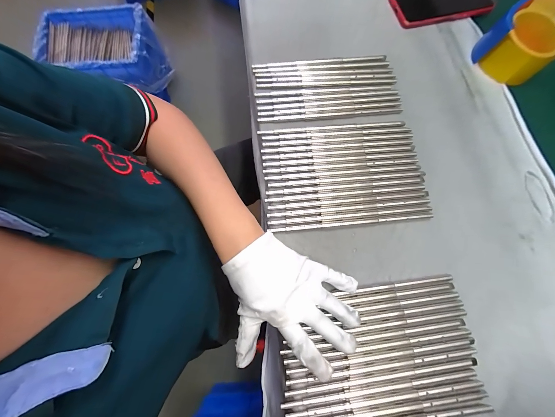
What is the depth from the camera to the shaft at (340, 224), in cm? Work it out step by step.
Edge pixels: (268, 224), (430, 218)
Real span parallel to the image plane: about 20.9 cm
Apparent span = sqrt((430 - 268)^2 + (224 - 218)^2) = 162 px
Focal length: about 240 px
Distance = focal length * real span / apparent span = 240 * 20.9 / 162 = 31.0 cm
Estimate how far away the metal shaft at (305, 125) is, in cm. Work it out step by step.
Edge pixels: (259, 128), (402, 121)
Real span parallel to the image plane: about 20.7 cm
Apparent span = sqrt((402 - 259)^2 + (128 - 121)^2) = 143 px
Distance = focal length * real span / apparent span = 240 * 20.7 / 143 = 34.7 cm
